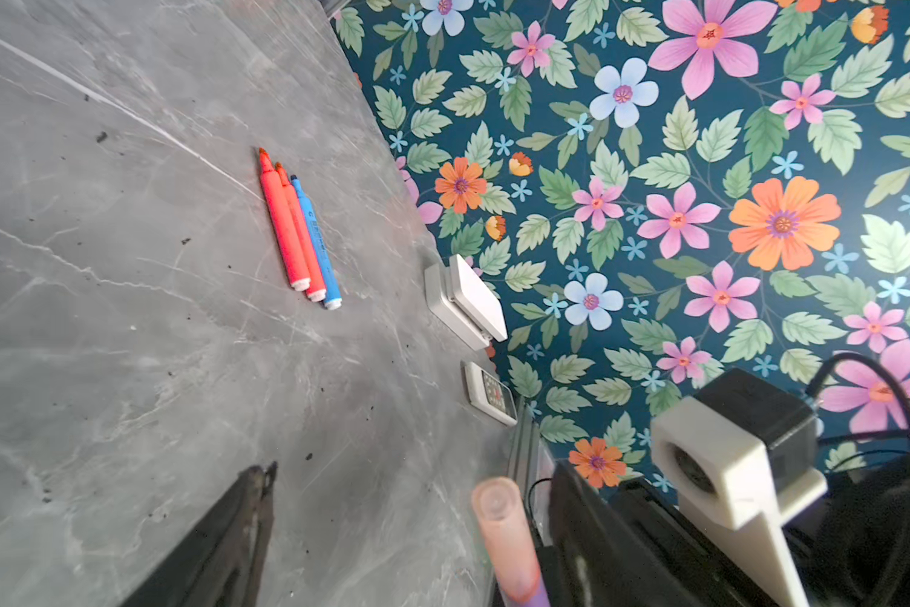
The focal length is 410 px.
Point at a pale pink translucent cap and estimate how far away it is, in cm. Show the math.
Pixel: (499, 511)
Edge pixels: (485, 546), (530, 535)
Apparent size = sqrt((530 - 485)**2 + (546 - 535)**2) = 46 px
Physical size ~ 1.5 cm
Depth = focal length * physical size / apparent size = 410 * 1.5 / 46 = 13.4 cm
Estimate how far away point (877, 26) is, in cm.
48.5
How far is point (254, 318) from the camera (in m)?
0.282
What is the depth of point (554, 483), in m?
0.094
